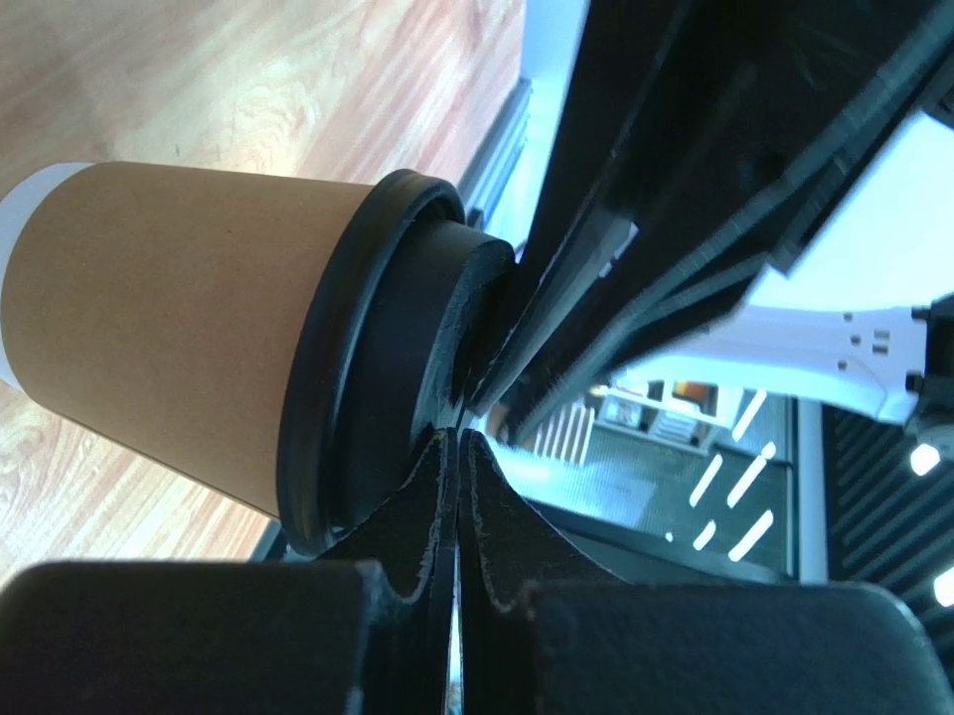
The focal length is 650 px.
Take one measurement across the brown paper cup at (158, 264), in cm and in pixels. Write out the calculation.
Actual span ≈ 6.1 cm
Edge pixels: (109, 437), (187, 168)
Span in pixels = √((187 - 109)² + (437 - 168)²) = 280 px
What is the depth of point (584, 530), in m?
4.165
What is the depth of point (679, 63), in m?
0.125
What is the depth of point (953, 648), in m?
2.669
